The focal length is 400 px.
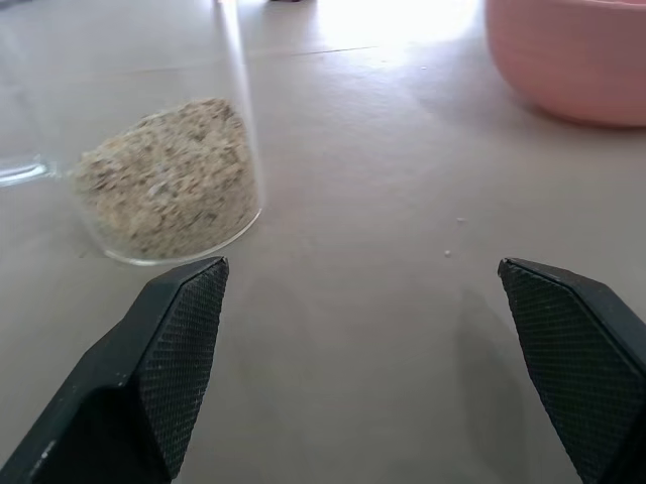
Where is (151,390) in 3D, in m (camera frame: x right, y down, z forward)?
(-0.026, 0.023, 0.060)

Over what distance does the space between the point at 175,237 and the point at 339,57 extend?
0.584ft

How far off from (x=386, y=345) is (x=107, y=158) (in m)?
0.100

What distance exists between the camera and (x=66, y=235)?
146 mm

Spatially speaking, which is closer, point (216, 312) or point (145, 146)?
point (216, 312)

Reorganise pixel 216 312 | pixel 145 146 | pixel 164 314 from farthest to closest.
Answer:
pixel 145 146 > pixel 216 312 > pixel 164 314

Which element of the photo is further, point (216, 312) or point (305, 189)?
point (305, 189)

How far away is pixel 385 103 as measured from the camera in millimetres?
207

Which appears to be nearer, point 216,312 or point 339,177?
point 216,312

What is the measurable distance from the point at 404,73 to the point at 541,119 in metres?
0.081

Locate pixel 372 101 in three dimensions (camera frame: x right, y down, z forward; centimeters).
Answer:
(2.6, -7.4, 20.9)

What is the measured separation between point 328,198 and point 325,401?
80 mm

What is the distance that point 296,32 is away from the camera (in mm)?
287

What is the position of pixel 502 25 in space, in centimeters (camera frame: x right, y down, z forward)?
(7.6, -9.2, 16.7)

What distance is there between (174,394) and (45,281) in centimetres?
9.3

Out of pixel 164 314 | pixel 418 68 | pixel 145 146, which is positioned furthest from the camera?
pixel 418 68

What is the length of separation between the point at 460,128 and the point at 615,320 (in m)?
0.139

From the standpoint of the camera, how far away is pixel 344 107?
20.6cm

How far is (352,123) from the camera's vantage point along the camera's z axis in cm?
19.4

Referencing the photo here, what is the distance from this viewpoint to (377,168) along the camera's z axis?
0.545ft

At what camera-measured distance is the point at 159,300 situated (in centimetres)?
7.2

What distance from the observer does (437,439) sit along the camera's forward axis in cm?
9.0

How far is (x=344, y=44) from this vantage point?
0.267 metres
